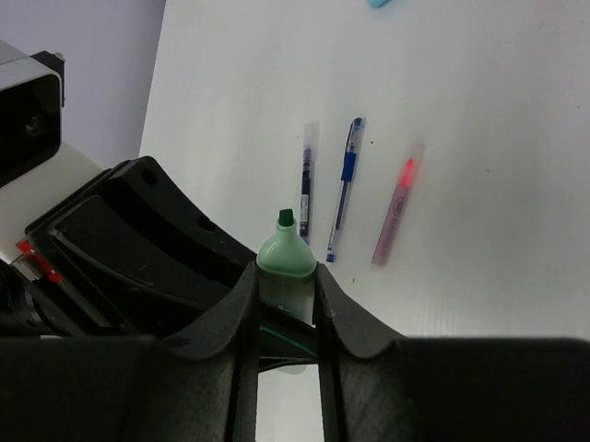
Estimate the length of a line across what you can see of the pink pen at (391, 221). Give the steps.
True size ≈ 11.6 cm
Opposite edges: (377, 265), (418, 144)
Apparent size = sqrt((418 - 377)^2 + (265 - 144)^2) = 128 px
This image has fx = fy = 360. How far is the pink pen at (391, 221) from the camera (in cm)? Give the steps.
Depth = focal length * true size / apparent size = 360 * 11.6 / 128 = 32.6 cm
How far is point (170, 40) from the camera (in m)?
0.697
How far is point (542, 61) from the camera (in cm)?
26.7
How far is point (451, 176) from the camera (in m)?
0.301
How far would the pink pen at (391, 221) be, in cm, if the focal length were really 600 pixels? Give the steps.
Depth = focal length * true size / apparent size = 600 * 11.6 / 128 = 54.4 cm
